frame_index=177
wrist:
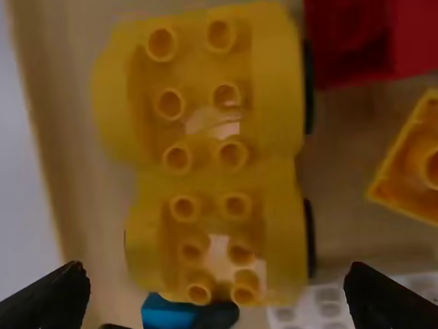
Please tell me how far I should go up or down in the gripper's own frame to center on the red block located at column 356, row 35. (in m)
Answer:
up: 0.072 m
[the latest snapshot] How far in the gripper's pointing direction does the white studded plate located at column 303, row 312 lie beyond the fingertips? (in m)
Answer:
0.010 m
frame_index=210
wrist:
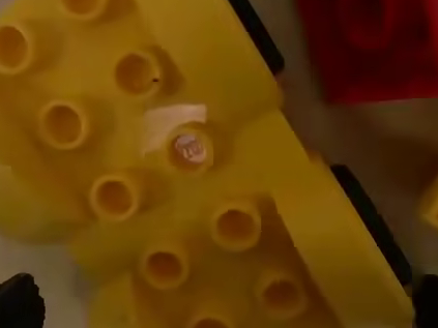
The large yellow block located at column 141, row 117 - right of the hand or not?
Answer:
no
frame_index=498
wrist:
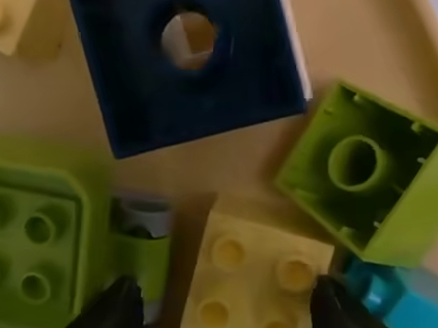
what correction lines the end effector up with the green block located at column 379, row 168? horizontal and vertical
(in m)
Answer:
right: 0.034 m and up: 0.030 m
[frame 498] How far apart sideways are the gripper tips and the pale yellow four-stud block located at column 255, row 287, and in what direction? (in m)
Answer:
right: 0.008 m
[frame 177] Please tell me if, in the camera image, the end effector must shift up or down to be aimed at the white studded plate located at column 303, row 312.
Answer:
down
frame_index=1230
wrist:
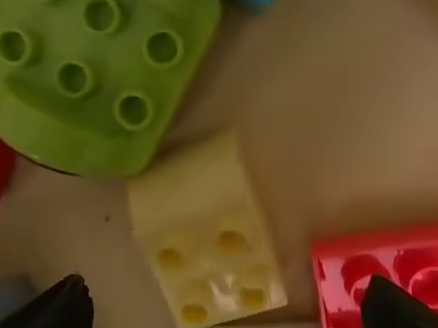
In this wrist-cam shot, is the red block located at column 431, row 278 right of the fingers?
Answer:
yes
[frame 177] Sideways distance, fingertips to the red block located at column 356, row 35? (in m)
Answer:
right: 0.036 m
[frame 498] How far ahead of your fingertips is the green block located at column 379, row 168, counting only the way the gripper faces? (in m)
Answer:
0.009 m
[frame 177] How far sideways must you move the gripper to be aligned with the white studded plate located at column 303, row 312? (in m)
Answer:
right: 0.036 m
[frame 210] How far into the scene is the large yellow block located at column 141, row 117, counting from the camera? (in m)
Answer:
0.069 m
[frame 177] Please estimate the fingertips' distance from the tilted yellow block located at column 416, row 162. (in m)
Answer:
0.068 m
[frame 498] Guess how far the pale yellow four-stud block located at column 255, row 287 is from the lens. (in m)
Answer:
0.103 m
